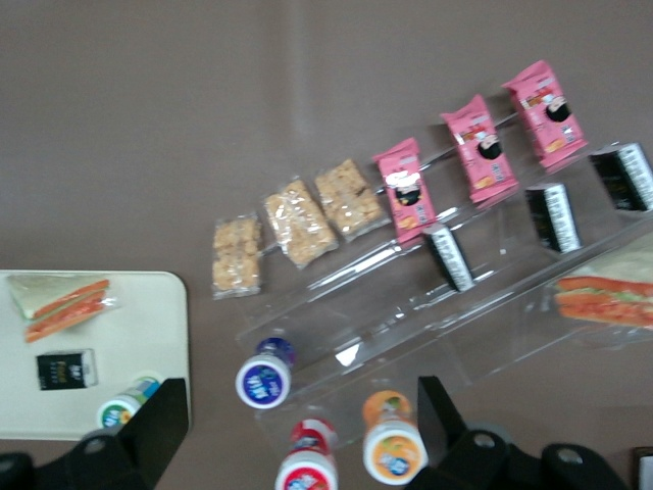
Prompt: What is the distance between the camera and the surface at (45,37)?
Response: 566 mm

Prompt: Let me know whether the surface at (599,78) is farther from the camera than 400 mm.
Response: yes

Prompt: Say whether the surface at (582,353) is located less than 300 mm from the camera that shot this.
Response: no

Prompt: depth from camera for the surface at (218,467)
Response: 611 mm

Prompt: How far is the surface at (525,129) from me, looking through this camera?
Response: 539 mm

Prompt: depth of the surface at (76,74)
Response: 568 mm

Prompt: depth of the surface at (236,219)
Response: 572 mm

